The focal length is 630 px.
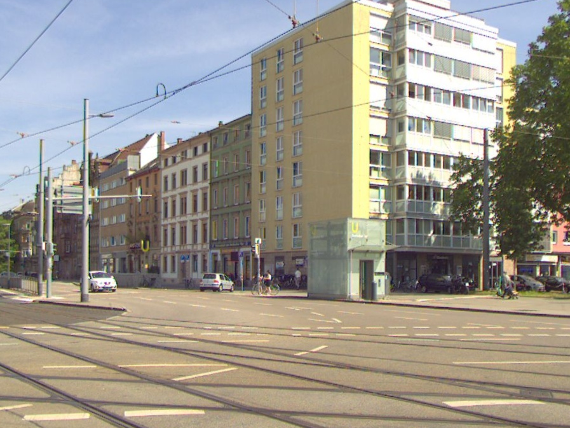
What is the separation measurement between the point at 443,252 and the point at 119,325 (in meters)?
44.1

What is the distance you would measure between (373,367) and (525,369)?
2.41 meters

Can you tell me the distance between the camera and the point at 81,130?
2861 cm

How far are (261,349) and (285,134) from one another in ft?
156

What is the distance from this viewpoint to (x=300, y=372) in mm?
9384

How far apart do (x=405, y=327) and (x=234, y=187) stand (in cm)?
5197

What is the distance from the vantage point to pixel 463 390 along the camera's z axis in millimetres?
8251

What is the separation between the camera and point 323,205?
5391 centimetres

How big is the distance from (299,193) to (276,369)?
1855 inches

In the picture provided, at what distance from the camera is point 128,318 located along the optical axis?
767 inches

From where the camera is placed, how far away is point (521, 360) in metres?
11.0

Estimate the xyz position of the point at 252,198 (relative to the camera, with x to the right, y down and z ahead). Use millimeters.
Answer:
(-3328, -1524, 63282)

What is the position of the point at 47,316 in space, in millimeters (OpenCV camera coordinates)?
(-7994, 3304, 20333)

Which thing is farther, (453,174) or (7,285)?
(453,174)

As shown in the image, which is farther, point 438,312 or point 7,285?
point 7,285

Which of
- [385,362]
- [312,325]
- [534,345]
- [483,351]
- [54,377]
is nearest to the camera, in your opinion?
[54,377]

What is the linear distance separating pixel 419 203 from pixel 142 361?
45516 millimetres

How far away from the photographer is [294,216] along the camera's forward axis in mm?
57205

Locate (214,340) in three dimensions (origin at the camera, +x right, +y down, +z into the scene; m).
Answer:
(-1.54, 2.65, 13.43)

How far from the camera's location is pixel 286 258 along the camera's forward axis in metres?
58.2

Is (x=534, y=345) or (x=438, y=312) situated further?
(x=438, y=312)

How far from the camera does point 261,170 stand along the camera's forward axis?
205 ft

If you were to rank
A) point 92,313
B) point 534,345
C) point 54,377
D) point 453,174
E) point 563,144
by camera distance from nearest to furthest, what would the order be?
point 54,377, point 534,345, point 92,313, point 563,144, point 453,174
